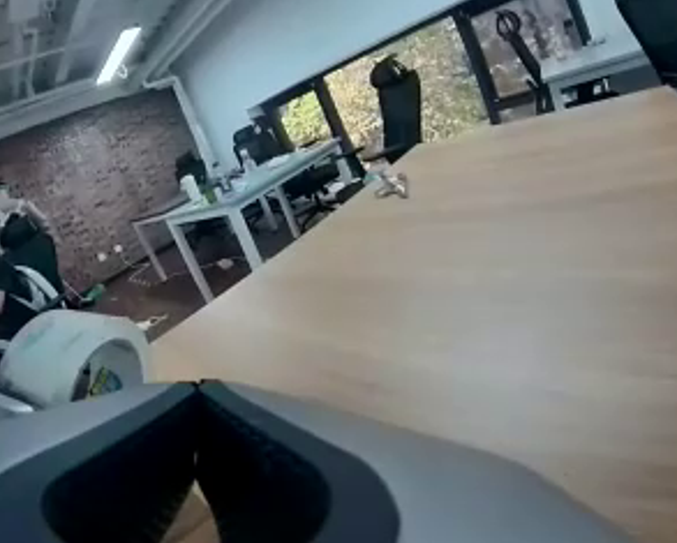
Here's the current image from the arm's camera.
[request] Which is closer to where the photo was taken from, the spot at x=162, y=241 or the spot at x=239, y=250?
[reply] spot at x=239, y=250
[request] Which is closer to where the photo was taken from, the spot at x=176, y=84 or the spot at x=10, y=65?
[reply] spot at x=10, y=65
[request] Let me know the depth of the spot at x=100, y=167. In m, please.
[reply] 3.77
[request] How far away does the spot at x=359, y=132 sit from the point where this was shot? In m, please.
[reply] 3.75
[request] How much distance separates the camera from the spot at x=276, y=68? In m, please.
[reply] 3.58
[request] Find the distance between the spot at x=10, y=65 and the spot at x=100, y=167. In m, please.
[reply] 1.94
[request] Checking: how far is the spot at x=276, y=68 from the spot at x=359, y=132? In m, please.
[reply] 1.20
